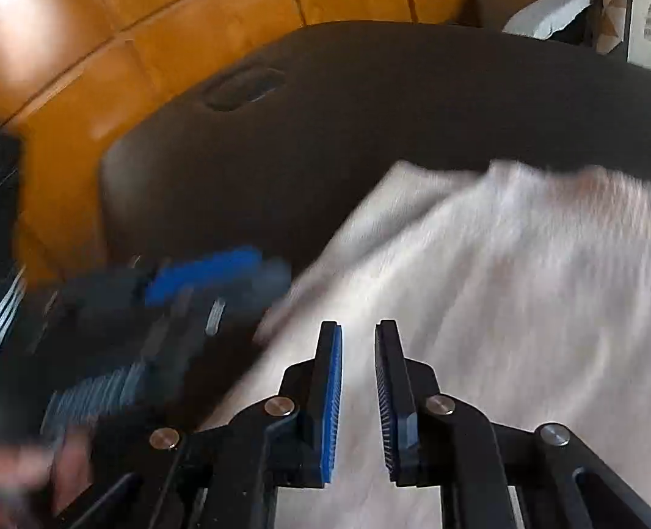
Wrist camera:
How far off is the point at [108, 201] from whoever took this picture?
41.6 cm
Calculate the distance from the point at [597, 279] to the point at [475, 321].
6.3 cm
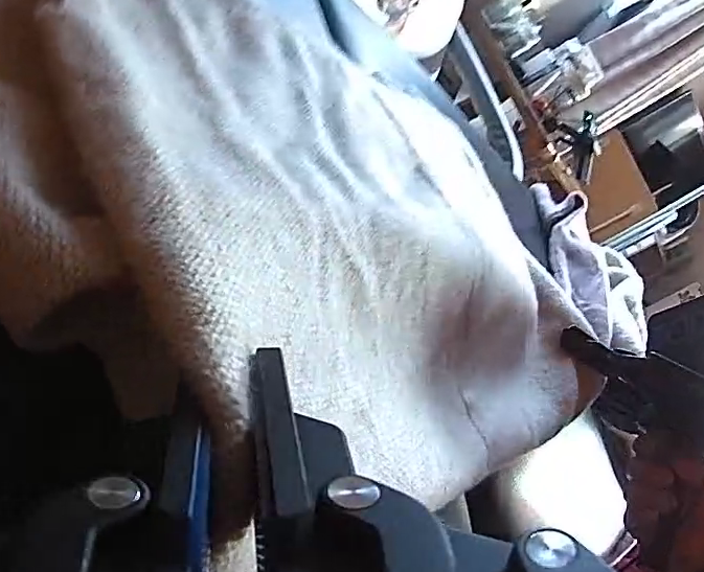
How far off is the point at [432, 558] from whoever took this picture?
7.4 cm
Calculate the distance from the point at [300, 5] to the point at [690, 106].
275.6 cm
